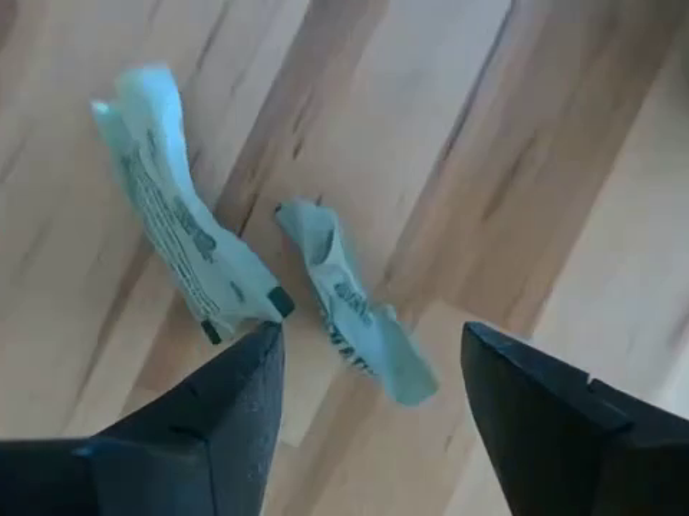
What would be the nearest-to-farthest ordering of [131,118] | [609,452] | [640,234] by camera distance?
[609,452], [131,118], [640,234]

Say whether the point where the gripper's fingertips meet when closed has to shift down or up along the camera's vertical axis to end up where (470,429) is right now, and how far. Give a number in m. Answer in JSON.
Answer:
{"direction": "down", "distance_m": 0.028}

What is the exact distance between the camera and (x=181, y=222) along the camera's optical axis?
10.1cm

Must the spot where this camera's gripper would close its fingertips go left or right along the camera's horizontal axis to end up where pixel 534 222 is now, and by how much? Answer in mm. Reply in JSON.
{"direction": "right", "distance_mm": 43}

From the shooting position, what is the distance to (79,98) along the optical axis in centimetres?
10.6

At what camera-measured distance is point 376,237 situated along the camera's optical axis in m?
0.119

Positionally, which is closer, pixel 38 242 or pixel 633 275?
pixel 38 242

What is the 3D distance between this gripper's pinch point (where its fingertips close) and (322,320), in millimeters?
16

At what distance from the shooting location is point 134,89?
103 millimetres

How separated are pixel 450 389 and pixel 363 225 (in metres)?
0.049

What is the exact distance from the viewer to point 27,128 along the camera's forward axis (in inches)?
4.11

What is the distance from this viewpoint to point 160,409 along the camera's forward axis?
66 millimetres

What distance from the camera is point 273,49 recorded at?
0.112 meters

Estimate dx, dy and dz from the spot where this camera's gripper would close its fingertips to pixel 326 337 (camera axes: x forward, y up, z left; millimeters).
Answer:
(9, -1, 12)

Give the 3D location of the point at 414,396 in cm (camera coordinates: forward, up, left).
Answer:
(12.0, -3.5, -1.8)

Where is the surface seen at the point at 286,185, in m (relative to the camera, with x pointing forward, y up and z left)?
(0.115, 0.018, 0.014)

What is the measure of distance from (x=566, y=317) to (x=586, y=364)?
0.050ft

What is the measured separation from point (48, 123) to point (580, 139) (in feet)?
0.437

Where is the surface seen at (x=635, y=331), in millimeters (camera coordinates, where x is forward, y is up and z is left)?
(132, -21, -82)

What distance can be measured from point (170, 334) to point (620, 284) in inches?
4.77

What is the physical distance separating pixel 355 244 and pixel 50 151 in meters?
0.075

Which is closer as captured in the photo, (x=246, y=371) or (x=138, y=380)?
(x=246, y=371)

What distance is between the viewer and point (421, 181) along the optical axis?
120mm

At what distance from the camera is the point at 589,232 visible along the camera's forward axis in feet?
0.420

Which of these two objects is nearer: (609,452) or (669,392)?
(609,452)

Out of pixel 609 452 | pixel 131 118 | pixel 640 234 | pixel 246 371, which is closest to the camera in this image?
pixel 609 452

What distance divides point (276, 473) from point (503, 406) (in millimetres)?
64
